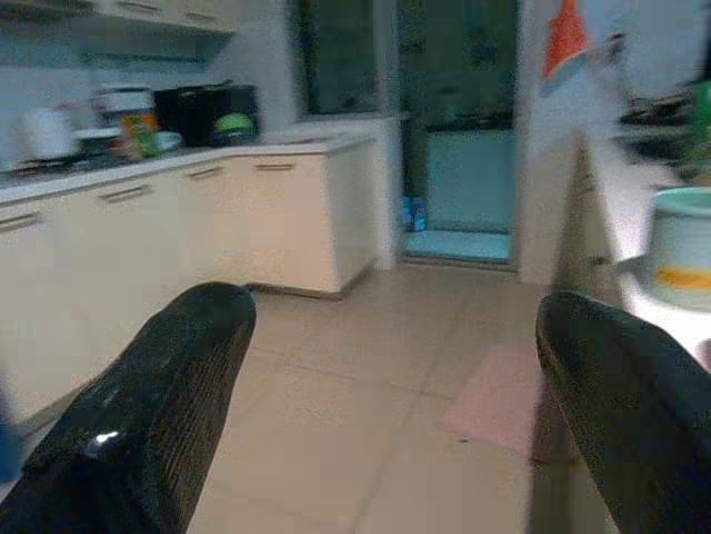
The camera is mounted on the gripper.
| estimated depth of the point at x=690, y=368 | 65 millimeters |
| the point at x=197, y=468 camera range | 74 millimeters |
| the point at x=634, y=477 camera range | 68 millimeters |
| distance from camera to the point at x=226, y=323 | 84 millimeters |
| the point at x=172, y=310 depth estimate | 81 millimeters |
